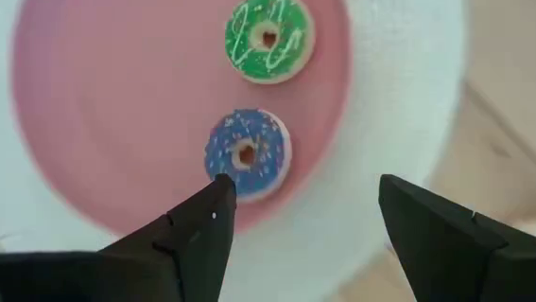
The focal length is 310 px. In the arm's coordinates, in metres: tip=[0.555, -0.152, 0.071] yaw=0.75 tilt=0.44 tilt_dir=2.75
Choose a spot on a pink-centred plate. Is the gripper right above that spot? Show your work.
Pink-centred plate: at (88, 103)
Going straight down, the gripper lands at: (320, 170)
Gap right in the image ≈ -0.142 m
Gap up in the image ≈ 0.041 m
Image right, in the arm's axes = (cos(yaw), sin(yaw)) = (cos(0.75), sin(0.75)) = (0.732, 0.682)
Image up, in the arm's axes = (-sin(yaw), cos(yaw)) = (-0.682, 0.732)
Move = gap right × image right + gap up × image up = -0.142 × (0.732, 0.682) + 0.041 × (-0.682, 0.732) = (-0.132, -0.067) m
New position = tip + move = (0.555, -0.152) + (-0.132, -0.067) = (0.423, -0.219) m
Length of the move = √((-0.132)² + (-0.067)²) = 0.148 m
Lined up (within 0.02 m)? 0.148 ≥ 0.02, so no
